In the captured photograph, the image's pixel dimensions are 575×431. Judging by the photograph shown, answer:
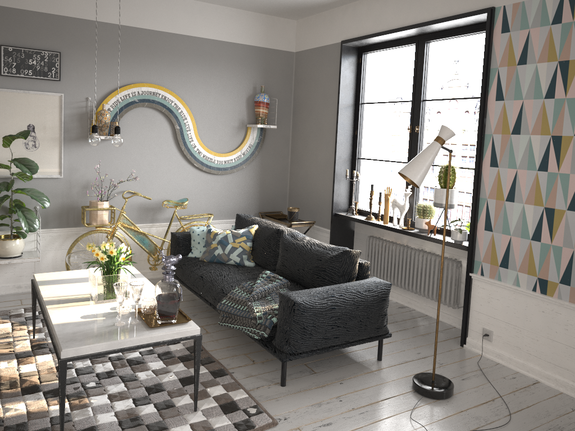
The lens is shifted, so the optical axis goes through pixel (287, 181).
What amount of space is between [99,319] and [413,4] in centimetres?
358

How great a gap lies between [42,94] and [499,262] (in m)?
4.22

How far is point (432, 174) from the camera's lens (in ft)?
144

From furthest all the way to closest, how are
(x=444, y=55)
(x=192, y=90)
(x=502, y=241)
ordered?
(x=444, y=55)
(x=192, y=90)
(x=502, y=241)

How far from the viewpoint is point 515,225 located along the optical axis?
141 inches

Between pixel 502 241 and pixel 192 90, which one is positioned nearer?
pixel 502 241

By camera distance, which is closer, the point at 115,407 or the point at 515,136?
the point at 115,407

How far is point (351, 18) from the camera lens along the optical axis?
16.8ft

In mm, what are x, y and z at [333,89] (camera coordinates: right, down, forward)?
(498, -1002, 5405)

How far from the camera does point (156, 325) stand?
275cm

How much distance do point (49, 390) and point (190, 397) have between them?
2.74 feet

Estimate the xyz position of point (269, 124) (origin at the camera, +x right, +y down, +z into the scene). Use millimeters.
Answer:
(-219, -687, 5960)

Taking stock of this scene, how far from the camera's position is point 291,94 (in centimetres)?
608

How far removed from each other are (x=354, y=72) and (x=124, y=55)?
7.83 feet

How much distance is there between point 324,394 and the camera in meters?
3.09

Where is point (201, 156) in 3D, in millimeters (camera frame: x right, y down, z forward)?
(-950, -280, 5510)

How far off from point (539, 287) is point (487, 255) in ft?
1.48

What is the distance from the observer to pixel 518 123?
11.7 feet

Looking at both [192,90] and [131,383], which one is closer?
[131,383]

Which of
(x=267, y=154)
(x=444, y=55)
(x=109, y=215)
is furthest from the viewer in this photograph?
(x=444, y=55)

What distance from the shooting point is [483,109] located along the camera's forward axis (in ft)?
12.4

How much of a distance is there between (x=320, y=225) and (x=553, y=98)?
9.43 ft

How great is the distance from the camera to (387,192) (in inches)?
189
